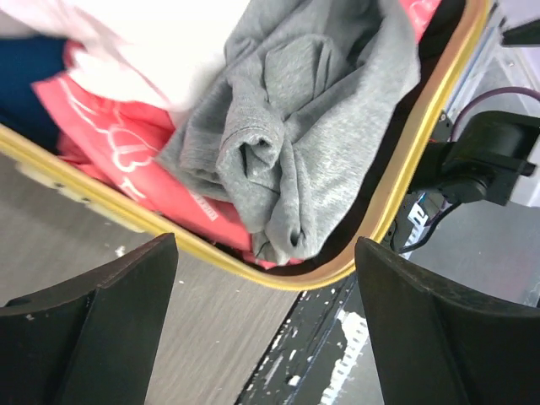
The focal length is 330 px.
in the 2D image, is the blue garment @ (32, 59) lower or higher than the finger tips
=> higher
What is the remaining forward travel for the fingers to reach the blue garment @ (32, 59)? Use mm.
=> 86 millimetres
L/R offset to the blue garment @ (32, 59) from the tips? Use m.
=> left 0.124 metres
